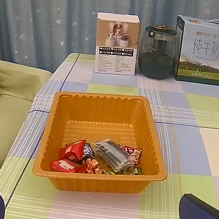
depth of the orange plastic tray at (99, 101) (cm): 62.2
width of the orange plastic tray at (99, 101) (cm): 21.7
sensor-to-blue milk carton at (217, 53) distance (cm): 79.0
depth to the white product box at (117, 43) (cm): 81.7
